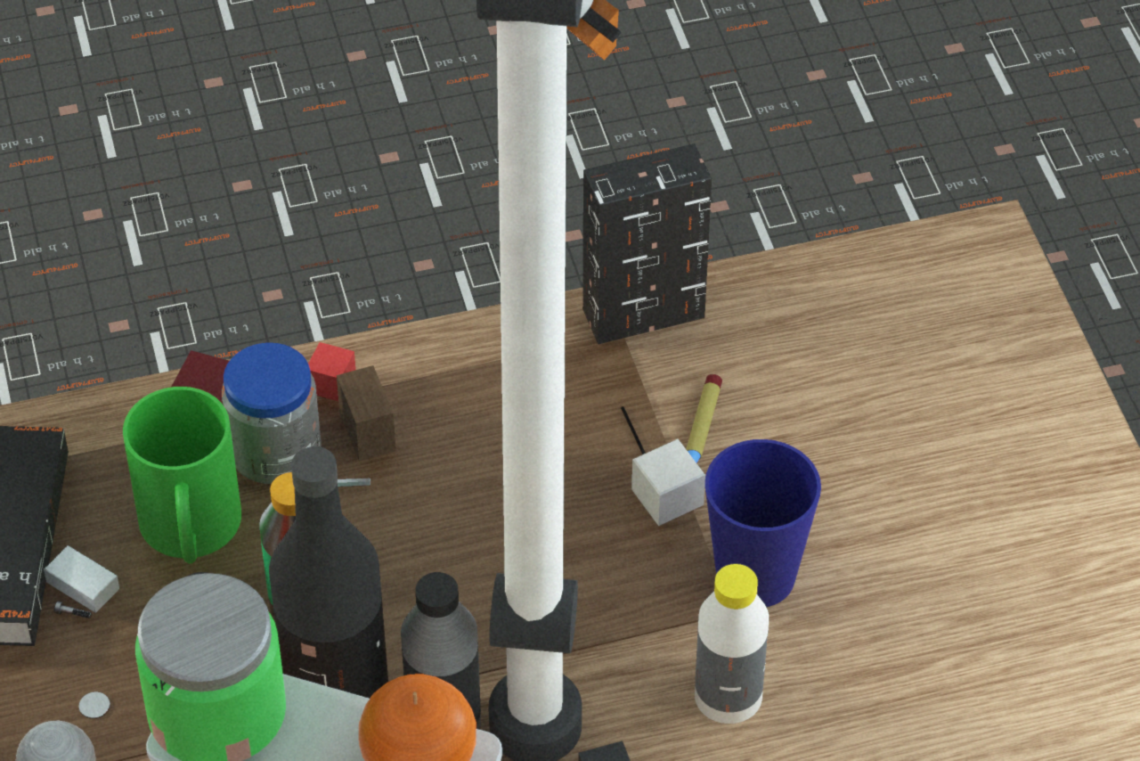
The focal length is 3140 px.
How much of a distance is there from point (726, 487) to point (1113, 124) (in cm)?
160.7

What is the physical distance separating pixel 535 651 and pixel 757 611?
163 millimetres

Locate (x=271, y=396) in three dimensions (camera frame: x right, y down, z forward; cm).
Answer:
(-22.6, 1.2, 238.3)

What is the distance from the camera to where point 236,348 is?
11.762 feet

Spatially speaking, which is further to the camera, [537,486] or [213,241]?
[213,241]

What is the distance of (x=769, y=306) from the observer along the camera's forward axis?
101.26 inches

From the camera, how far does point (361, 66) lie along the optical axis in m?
3.876

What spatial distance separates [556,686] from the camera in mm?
2245

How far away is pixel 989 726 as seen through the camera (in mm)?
2310

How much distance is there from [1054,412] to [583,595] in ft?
1.365

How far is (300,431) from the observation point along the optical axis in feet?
7.905

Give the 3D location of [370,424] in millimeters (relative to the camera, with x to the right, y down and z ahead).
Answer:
(-155, 34, 2436)

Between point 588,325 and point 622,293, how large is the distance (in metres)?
0.066

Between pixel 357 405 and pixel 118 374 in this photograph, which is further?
pixel 118 374

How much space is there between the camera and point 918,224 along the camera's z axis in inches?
103.54

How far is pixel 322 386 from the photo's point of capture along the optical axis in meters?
2.496

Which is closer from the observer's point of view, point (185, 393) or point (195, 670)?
point (195, 670)

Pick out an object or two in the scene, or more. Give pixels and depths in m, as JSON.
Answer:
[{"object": "block", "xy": [366, 413], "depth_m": 2.436}, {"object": "mug", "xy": [192, 492], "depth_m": 2.345}]
